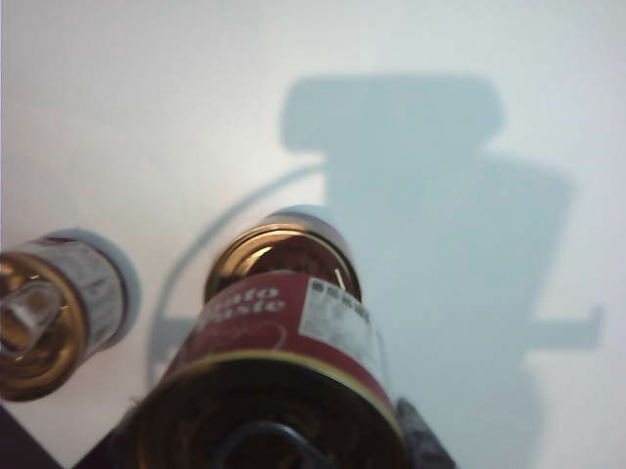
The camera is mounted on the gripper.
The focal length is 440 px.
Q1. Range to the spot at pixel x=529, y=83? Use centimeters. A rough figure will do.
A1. 17 cm.

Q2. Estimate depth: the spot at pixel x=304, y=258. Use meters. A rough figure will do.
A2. 0.15 m.

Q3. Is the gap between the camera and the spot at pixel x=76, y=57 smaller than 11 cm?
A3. No.

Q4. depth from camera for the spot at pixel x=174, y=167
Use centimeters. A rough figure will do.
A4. 18 cm.

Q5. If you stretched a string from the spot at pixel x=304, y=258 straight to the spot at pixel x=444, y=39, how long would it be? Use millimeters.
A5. 101 mm.

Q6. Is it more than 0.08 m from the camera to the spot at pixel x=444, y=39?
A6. Yes.

